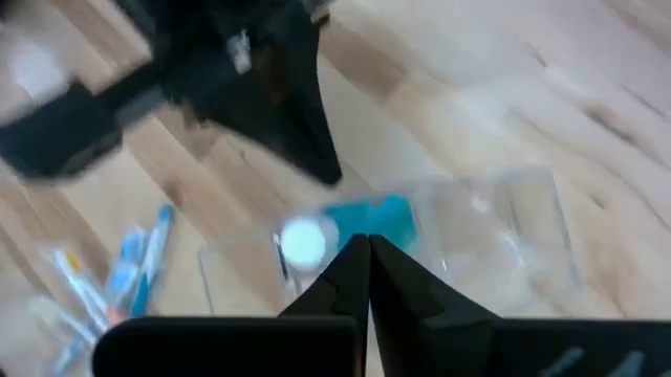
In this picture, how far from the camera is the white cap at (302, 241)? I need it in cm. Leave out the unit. 15.3
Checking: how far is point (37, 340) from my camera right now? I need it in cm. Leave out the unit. 35.2
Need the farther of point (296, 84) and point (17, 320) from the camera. point (17, 320)
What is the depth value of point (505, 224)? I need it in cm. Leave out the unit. 21.6
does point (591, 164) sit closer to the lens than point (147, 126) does yes
